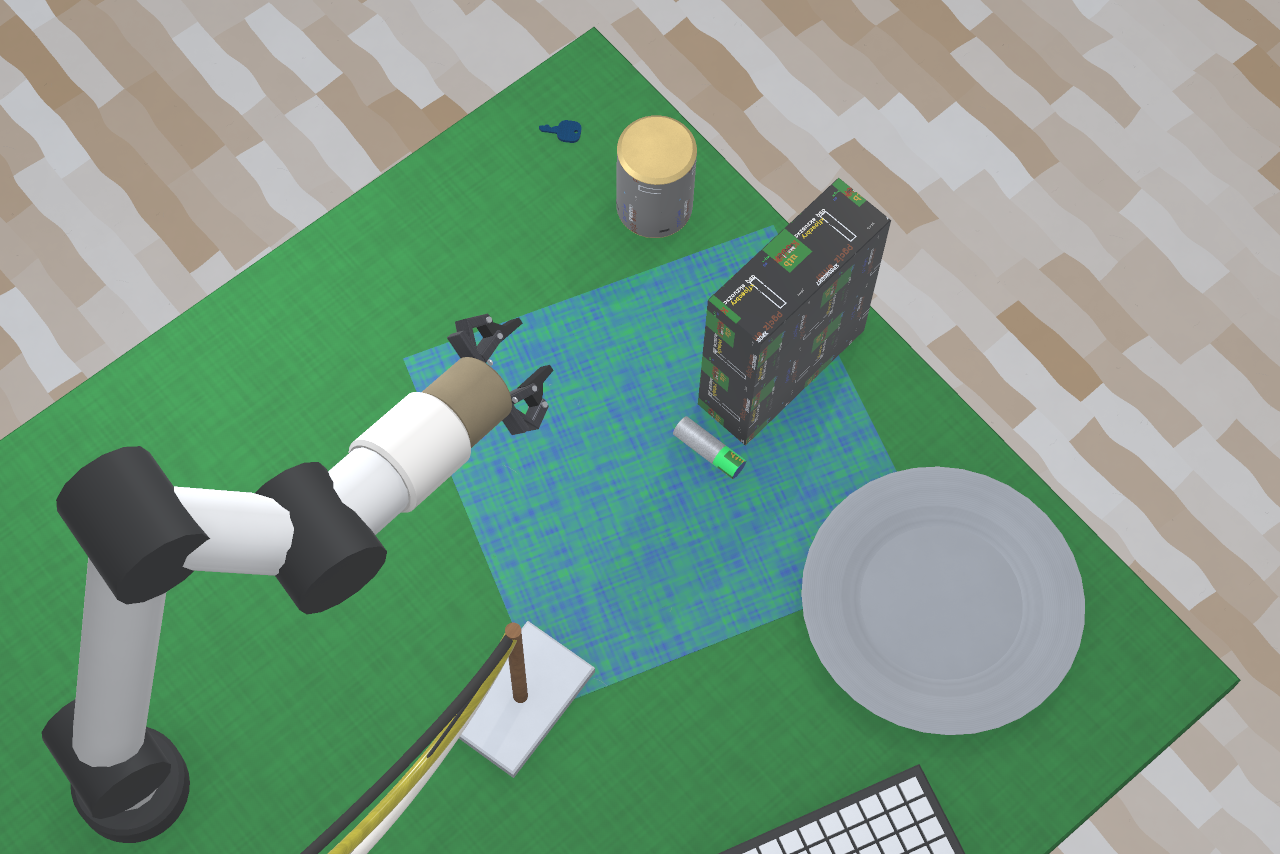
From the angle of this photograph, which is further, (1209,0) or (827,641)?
(1209,0)

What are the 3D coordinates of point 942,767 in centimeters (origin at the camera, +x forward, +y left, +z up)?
(190.5, -26.2, -29.5)

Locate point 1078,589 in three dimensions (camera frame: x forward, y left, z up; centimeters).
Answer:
(195.6, -39.1, -14.5)

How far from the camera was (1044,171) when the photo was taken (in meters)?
3.121

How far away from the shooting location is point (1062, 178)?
3117 millimetres

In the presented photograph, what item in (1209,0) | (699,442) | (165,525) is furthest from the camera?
(1209,0)

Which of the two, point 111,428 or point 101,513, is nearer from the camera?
point 101,513

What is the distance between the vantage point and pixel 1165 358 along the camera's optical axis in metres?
3.004

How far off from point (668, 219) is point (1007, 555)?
1.468 ft

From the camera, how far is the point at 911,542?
198.4 centimetres

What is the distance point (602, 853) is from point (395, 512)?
1.483 ft

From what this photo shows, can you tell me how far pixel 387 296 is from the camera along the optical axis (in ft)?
6.831

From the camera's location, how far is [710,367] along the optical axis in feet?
6.399

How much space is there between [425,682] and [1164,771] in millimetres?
1213

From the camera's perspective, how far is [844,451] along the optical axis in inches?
79.67

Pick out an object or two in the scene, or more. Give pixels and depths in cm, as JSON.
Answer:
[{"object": "box", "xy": [791, 310], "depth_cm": 184.3}, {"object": "key", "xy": [564, 131], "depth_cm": 215.5}]

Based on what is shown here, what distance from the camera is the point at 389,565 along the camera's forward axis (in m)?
1.972

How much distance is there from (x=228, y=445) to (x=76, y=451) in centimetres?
13.9
